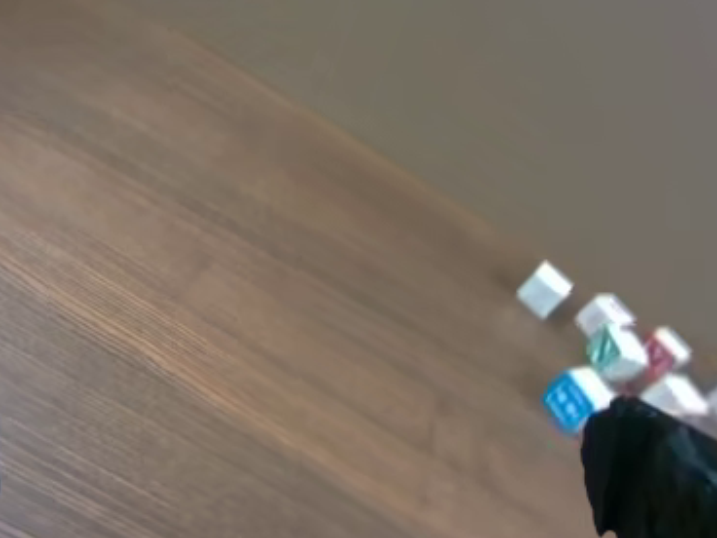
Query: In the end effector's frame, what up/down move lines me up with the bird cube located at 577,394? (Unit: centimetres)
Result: 23.1 down
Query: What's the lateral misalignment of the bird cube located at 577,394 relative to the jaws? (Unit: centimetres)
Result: 18.8 right
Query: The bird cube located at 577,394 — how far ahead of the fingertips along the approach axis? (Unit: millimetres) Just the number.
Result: 259
